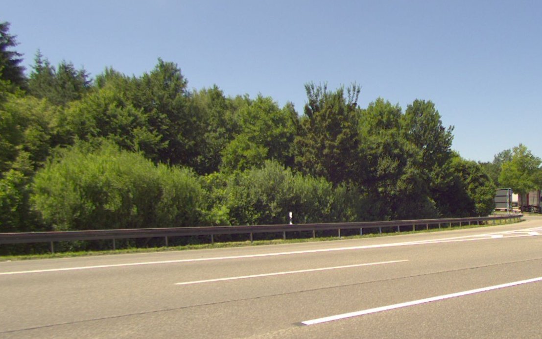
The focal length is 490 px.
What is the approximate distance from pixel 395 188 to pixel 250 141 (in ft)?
38.6

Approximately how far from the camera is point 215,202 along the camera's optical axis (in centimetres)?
2851

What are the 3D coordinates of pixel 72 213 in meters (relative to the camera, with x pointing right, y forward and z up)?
(-8.70, 22.84, -1.92)

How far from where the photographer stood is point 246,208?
2874 cm

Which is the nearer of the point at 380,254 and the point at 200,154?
the point at 380,254

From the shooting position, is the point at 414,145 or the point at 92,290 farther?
the point at 414,145

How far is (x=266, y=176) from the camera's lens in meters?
29.5

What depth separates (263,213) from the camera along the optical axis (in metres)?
28.8

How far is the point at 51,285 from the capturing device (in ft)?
29.6

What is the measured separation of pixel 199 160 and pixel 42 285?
3352 cm

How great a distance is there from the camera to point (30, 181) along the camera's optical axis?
2435cm

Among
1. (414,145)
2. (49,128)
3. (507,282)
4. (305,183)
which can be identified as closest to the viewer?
(507,282)

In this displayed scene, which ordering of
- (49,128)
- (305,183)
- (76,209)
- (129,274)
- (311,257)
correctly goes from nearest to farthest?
(129,274), (311,257), (76,209), (305,183), (49,128)

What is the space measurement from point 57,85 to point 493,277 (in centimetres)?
4579

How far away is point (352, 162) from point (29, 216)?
935 inches

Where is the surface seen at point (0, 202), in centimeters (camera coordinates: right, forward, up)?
(-1096, 2152, -135)

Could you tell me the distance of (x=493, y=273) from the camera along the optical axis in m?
9.55

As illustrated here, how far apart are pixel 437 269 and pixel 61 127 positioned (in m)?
33.8

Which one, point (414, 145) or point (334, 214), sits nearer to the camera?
point (334, 214)

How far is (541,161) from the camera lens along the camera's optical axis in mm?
72030

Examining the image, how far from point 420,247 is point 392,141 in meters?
23.7

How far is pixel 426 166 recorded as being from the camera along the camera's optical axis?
47394 mm

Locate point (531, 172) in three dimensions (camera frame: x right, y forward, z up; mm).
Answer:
(41324, 72755, -245)
